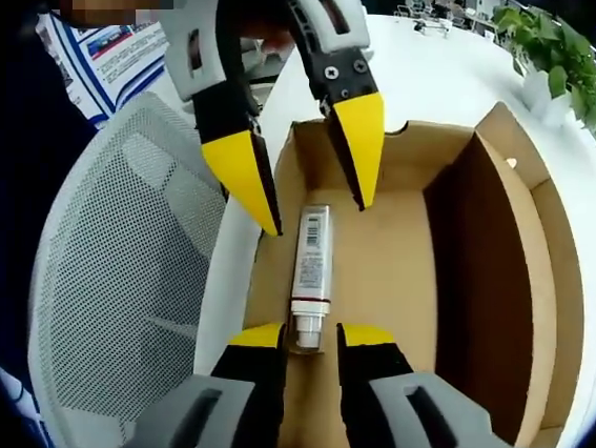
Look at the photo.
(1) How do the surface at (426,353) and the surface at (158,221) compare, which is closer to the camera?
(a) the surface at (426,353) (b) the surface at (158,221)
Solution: (a)
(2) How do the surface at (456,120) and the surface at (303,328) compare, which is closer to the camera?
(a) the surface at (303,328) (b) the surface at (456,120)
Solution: (a)
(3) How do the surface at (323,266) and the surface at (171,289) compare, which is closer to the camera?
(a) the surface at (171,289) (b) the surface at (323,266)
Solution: (b)
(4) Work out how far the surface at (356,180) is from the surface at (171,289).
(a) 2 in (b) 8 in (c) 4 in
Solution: (b)
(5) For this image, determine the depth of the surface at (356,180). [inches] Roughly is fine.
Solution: 3 in.
